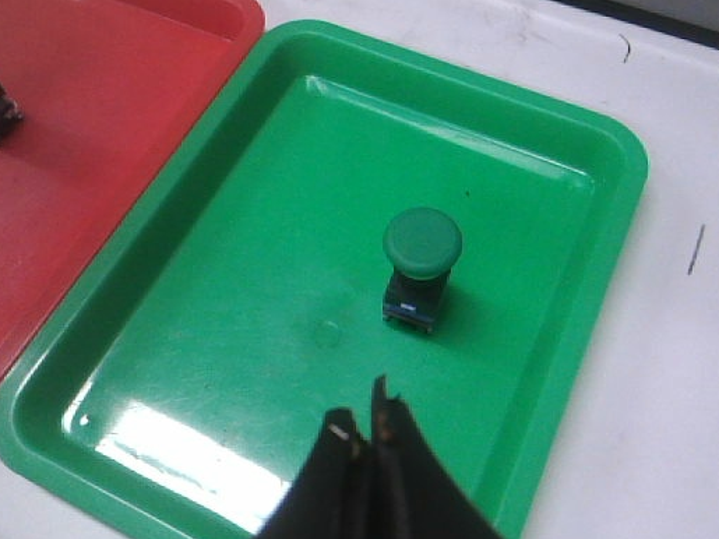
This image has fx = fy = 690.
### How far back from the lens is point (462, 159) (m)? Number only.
0.449

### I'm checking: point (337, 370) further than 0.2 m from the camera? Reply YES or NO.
YES

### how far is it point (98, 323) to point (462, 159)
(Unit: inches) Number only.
9.6

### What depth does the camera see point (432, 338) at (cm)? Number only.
39.0

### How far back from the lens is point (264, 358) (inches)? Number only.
15.2

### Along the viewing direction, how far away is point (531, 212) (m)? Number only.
0.429

